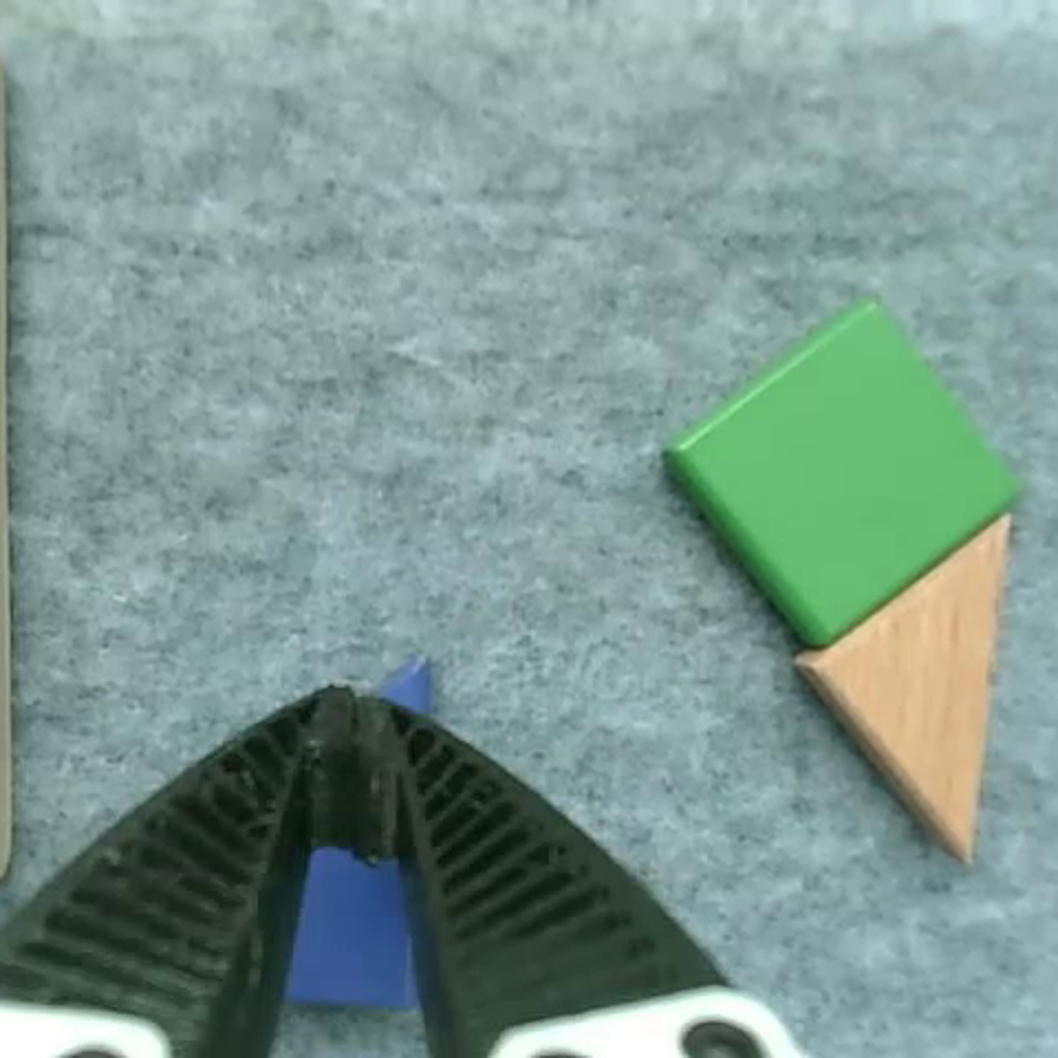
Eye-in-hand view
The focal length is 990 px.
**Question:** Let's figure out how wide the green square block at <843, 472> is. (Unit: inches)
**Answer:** approximately 1.4in

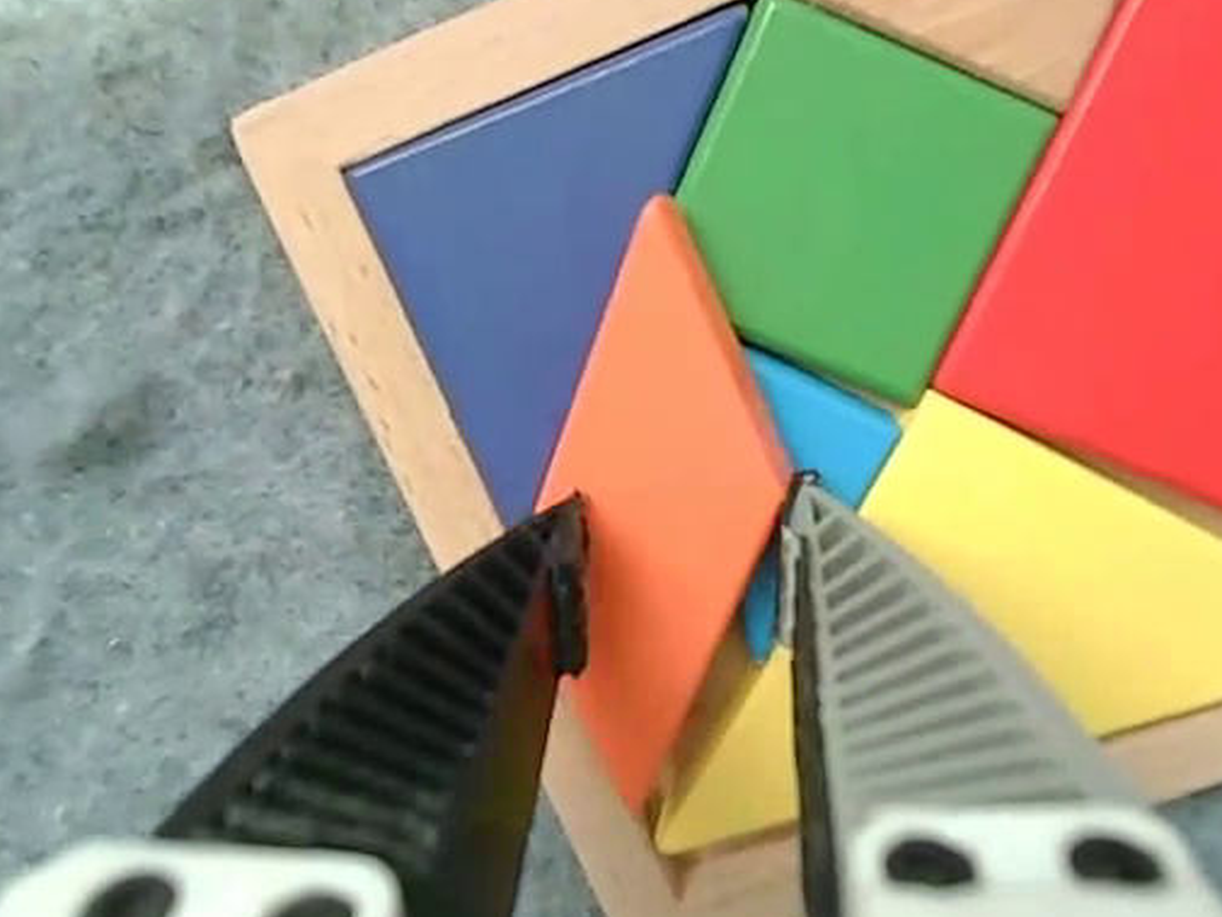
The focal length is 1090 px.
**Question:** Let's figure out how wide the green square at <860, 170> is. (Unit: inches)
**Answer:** approximately 1.3in

